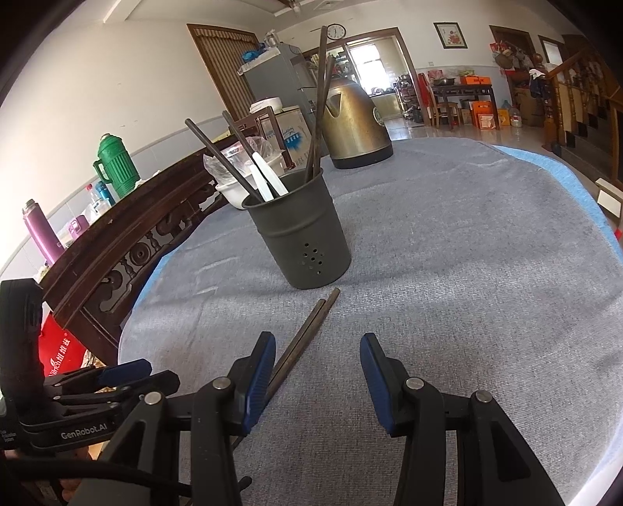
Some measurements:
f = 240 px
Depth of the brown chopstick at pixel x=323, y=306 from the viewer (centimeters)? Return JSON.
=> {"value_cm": 21.8}
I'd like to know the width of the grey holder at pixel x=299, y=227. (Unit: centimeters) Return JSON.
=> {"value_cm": 7.6}
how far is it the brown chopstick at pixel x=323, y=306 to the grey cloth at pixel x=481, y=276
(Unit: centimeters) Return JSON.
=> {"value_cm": 14.8}
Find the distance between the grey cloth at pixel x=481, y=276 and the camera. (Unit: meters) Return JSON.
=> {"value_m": 0.174}
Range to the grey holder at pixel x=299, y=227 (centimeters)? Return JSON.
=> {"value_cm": 21.4}
